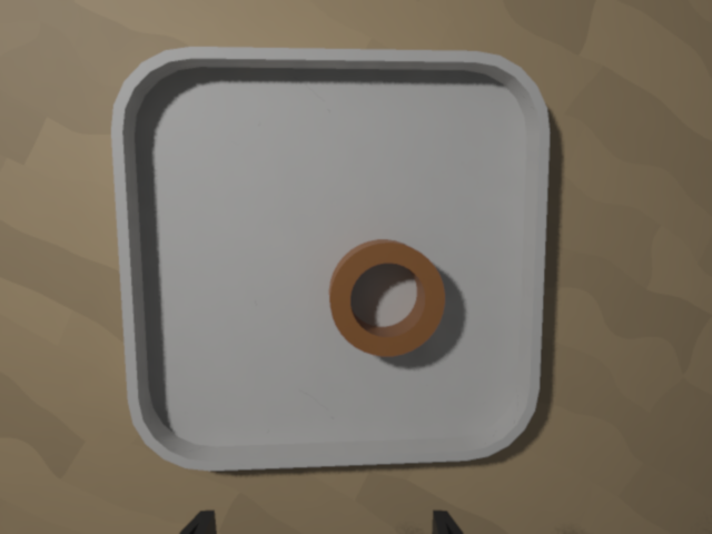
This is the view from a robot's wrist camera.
### is the tray @ x=275, y=226 closer than 20cm to the camera
(A) No
(B) Yes
A

### is the point at x=112, y=413 closer than 13cm to the camera
(A) Yes
(B) No
B

### Please tell me the depth of the point at x=45, y=344 as seen from the camera.
(A) 39.7cm
(B) 66.2cm
(C) 14.3cm
(D) 23.9cm
D

### Depth to the point at x=466, y=219, please.
(A) 41.6cm
(B) 14.1cm
(C) 24.2cm
(D) 71.5cm
C

### Depth of the point at x=279, y=94 from the viewer?
(A) 22.9cm
(B) 12.2cm
A

### Give me the range from the camera to the point at x=701, y=67.
(A) 24.4cm
(B) 12.3cm
A

### What distance separates the point at x=617, y=294 from the camera?
(A) 25.5cm
(B) 40.8cm
A

### Find the distance between the point at x=701, y=67 and the point at x=45, y=344.
(A) 8.5cm
(B) 32.4cm
(C) 16.6cm
B

